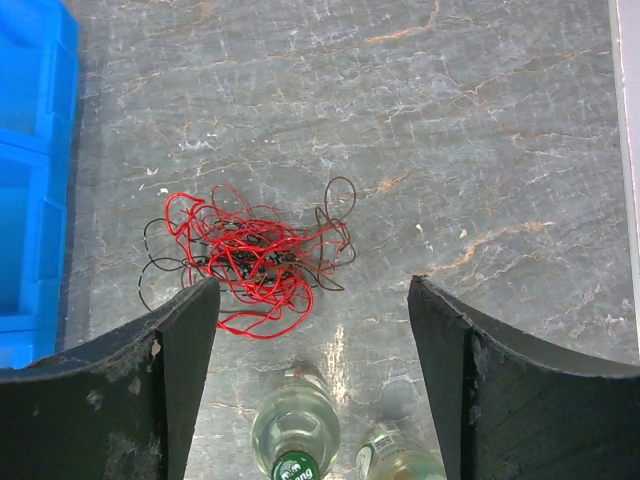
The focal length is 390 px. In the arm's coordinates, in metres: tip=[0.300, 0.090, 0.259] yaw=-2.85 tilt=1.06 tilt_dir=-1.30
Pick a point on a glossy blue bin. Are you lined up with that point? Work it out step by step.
Glossy blue bin: at (38, 30)
Going straight down, the gripper lands at: (306, 303)
Gap right in the image ≈ -0.267 m
Gap up in the image ≈ 0.269 m
Image right, in the arm's axes = (cos(yaw), sin(yaw)) = (cos(-2.85), sin(-2.85)) = (-0.958, -0.287)
Image up, in the arm's axes = (-sin(yaw), cos(yaw)) = (0.287, -0.958)
Move = gap right × image right + gap up × image up = -0.267 × (-0.958, -0.287) + 0.269 × (0.287, -0.958) = (0.333, -0.181) m
Target = tip + move = (0.300, 0.090) + (0.333, -0.181) = (0.633, -0.091) m
Distance to move = √(0.333² + (-0.181)²) = 0.379 m
Lined up (within 0.02 m)? 0.379 ≥ 0.02, so no
